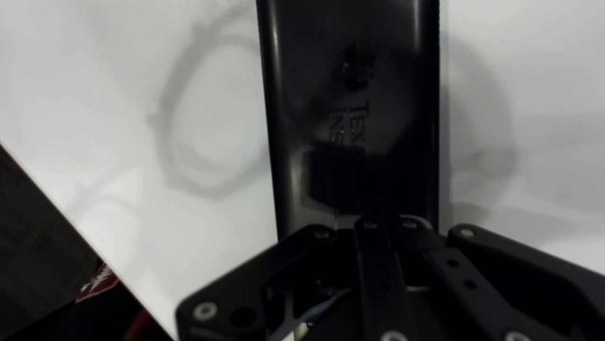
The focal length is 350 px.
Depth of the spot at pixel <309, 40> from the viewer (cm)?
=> The camera is 15.2 cm from the spot at pixel <309, 40>.
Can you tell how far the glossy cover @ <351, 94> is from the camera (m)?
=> Roughly 0.154 m from the viewpoint.
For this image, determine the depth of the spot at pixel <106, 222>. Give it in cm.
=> 21.8 cm.
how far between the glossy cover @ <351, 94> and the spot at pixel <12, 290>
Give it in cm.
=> Best guess: 158.0 cm.
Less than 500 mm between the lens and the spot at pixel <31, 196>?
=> No
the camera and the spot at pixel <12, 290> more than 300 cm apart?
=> No
